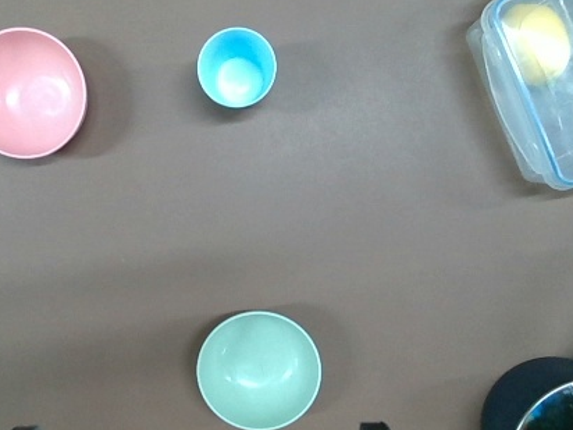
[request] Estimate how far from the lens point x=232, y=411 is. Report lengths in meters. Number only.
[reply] 0.596
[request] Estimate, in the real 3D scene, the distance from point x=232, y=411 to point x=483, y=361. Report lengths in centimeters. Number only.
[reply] 29.5
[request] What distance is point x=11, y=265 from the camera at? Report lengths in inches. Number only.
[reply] 23.7
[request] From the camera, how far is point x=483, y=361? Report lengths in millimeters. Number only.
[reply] 637
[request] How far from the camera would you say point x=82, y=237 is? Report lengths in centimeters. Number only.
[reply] 60.3
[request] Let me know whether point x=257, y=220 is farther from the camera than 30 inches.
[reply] no
